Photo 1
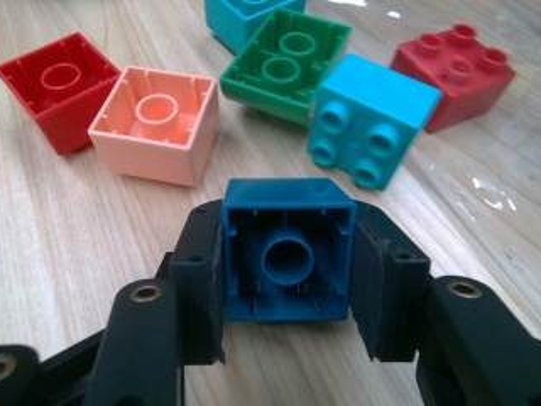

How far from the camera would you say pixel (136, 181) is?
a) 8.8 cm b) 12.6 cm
b) 12.6 cm
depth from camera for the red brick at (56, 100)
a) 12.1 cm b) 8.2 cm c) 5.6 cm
a) 12.1 cm
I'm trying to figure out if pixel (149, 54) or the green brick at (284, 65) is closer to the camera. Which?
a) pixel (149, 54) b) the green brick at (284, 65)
b) the green brick at (284, 65)
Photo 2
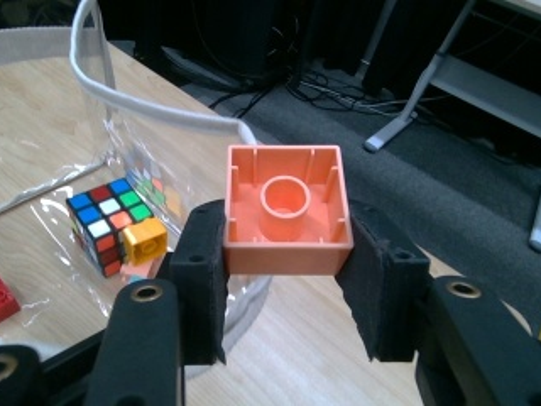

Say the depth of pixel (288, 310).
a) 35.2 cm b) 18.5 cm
a) 35.2 cm
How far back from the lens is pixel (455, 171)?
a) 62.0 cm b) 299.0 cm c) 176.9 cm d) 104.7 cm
c) 176.9 cm
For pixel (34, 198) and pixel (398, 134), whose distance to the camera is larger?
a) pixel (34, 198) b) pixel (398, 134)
b) pixel (398, 134)
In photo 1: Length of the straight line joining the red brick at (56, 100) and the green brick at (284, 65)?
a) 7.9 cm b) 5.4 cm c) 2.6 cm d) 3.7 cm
a) 7.9 cm
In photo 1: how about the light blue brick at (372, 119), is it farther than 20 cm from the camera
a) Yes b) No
b) No
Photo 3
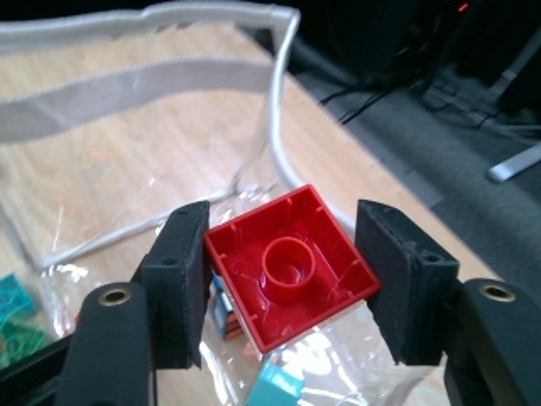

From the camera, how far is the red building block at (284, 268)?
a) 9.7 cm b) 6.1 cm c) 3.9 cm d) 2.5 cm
a) 9.7 cm
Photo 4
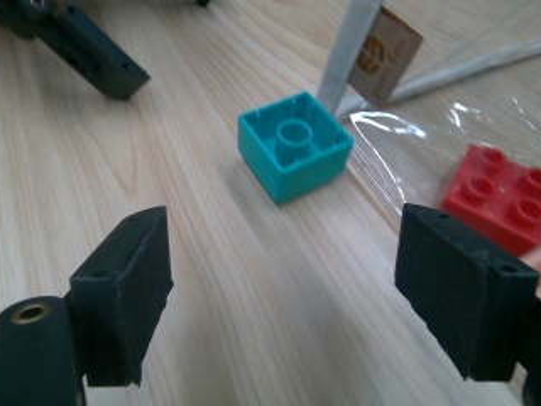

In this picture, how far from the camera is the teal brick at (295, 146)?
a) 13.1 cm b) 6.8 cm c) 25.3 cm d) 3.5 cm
a) 13.1 cm
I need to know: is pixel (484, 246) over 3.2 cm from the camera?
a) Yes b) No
a) Yes
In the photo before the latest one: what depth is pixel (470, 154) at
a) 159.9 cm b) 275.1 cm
a) 159.9 cm
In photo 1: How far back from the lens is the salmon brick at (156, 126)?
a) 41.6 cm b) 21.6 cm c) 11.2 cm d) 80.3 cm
c) 11.2 cm
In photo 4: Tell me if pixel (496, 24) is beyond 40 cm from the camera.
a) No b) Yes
a) No
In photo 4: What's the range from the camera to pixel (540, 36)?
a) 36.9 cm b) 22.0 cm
b) 22.0 cm
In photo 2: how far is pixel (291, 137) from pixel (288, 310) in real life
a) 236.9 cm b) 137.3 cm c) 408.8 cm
b) 137.3 cm
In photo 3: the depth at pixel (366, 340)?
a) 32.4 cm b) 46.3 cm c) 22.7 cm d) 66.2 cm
a) 32.4 cm
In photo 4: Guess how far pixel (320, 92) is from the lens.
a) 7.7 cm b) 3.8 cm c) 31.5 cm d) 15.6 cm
d) 15.6 cm
